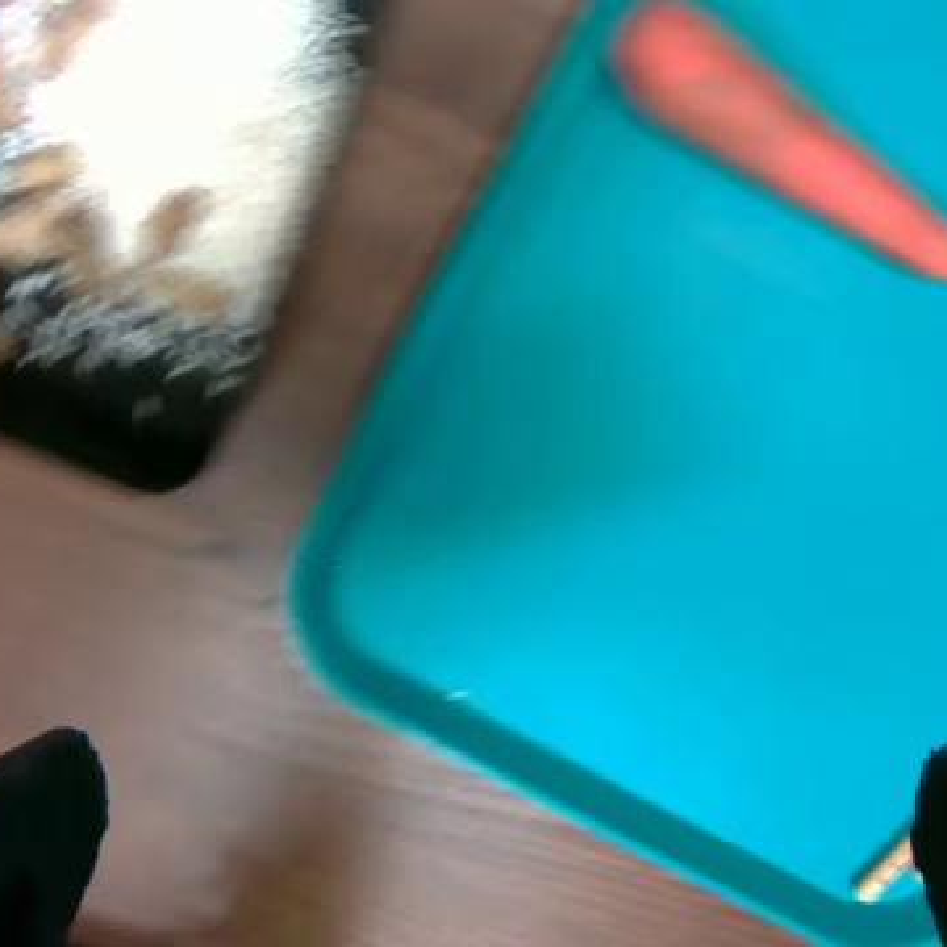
1. left or right to line up w/ the teal serving tray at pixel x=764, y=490? Tell me briefly.
right
2. How far ahead of your fingertips is the teal serving tray, counting only the way the gripper faces in centimetres? Tell me briefly.
19.1 cm.
